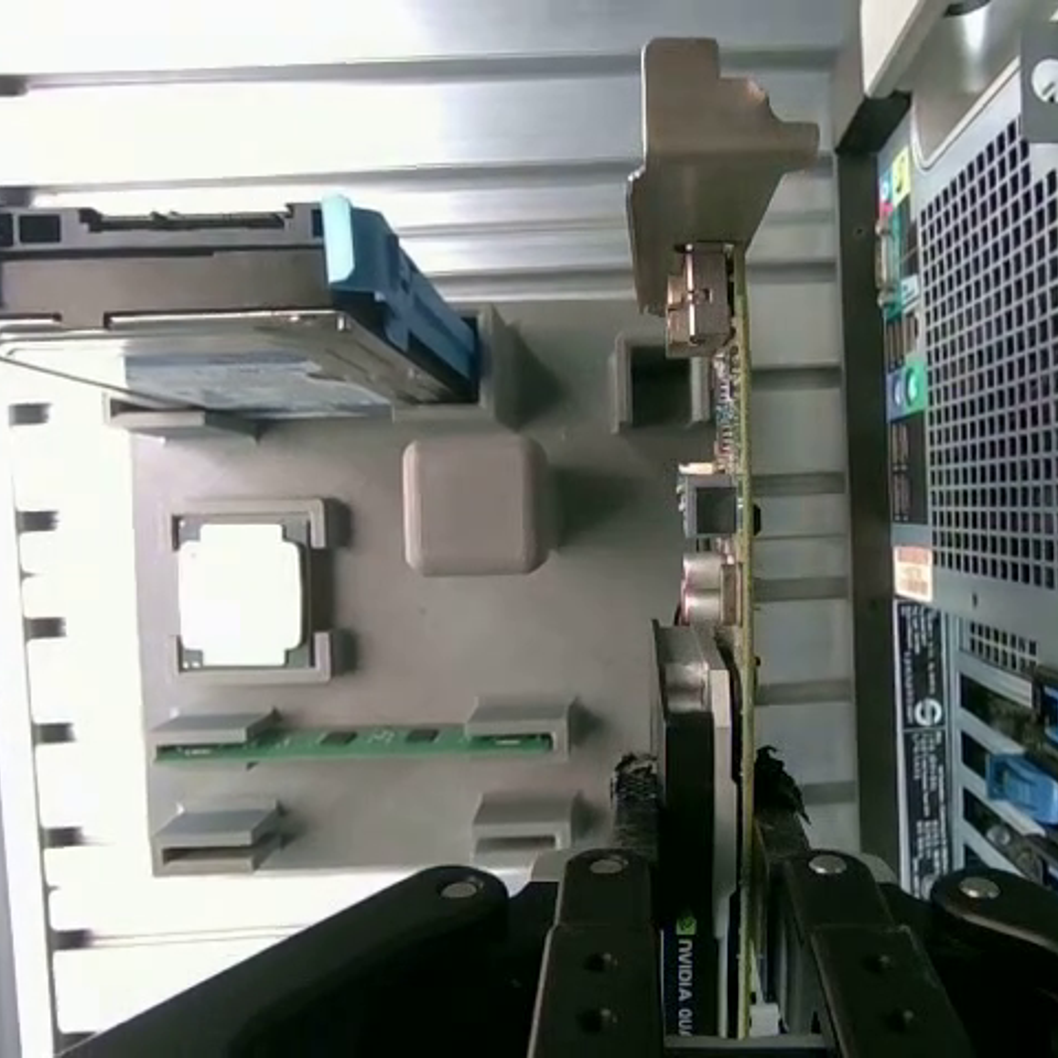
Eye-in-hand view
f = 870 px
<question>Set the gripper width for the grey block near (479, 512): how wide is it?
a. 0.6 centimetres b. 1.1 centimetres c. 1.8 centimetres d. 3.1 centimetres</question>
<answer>d</answer>
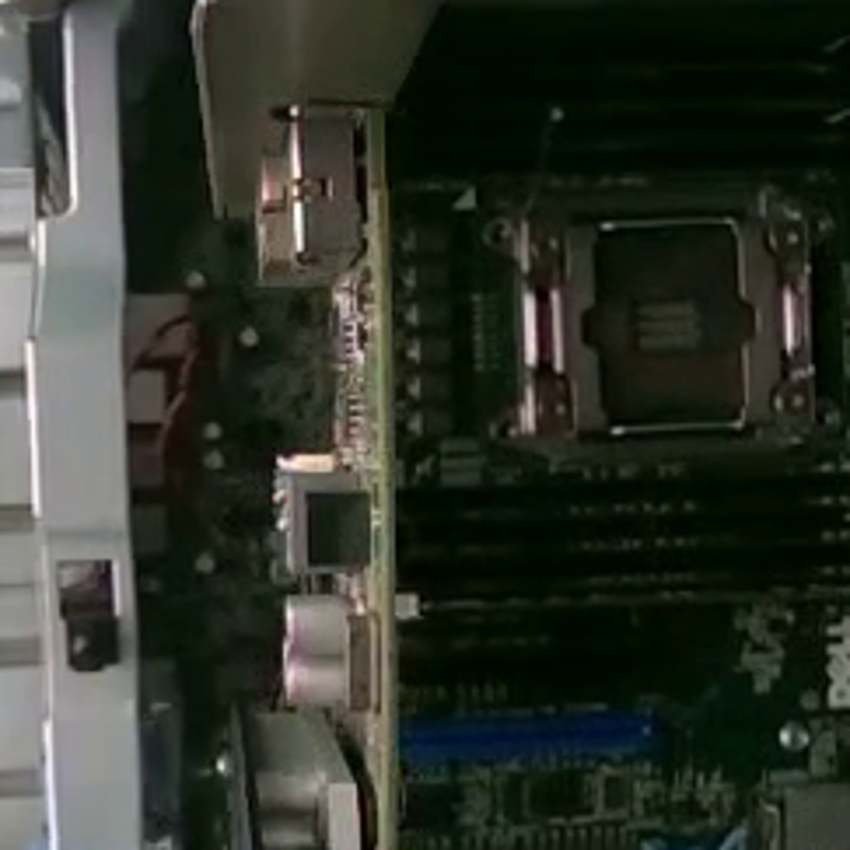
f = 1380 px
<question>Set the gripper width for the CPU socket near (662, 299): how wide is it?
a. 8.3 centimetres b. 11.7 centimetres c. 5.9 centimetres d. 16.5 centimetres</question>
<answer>a</answer>
